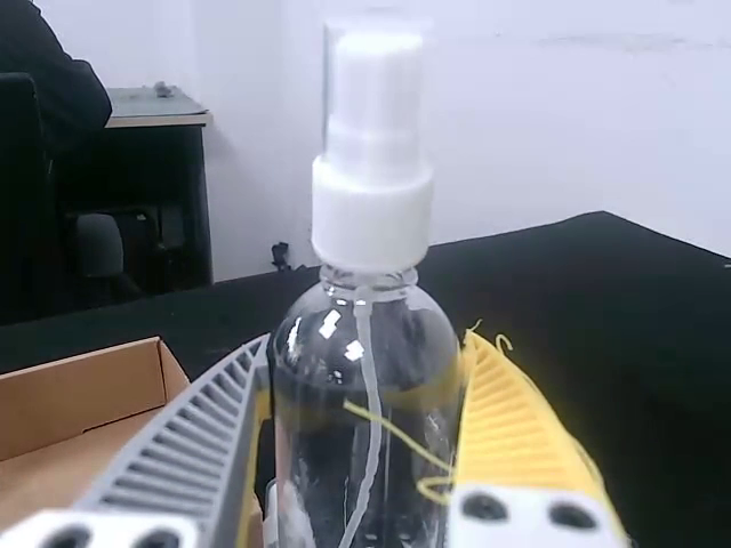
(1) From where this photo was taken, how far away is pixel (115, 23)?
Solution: 1356mm.
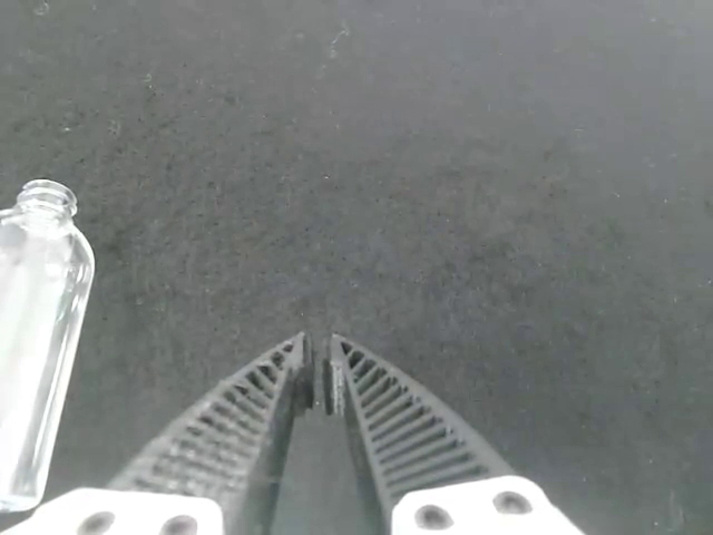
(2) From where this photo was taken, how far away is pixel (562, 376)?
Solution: 191mm.
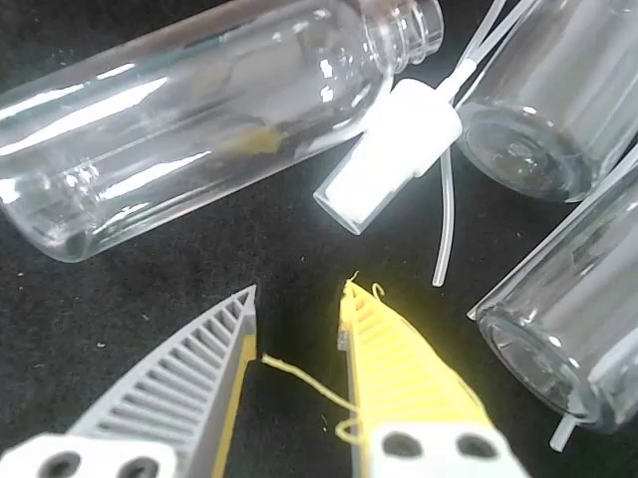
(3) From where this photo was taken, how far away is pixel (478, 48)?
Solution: 154mm.
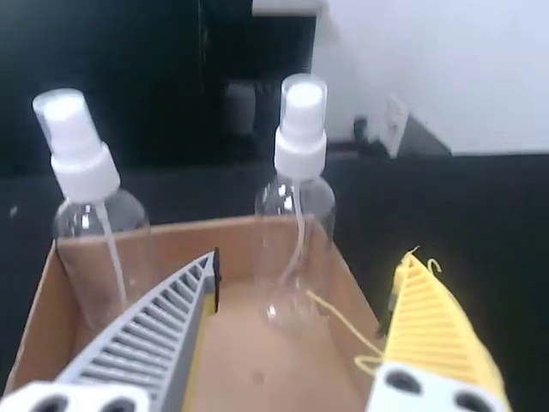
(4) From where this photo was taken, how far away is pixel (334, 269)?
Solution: 241mm.
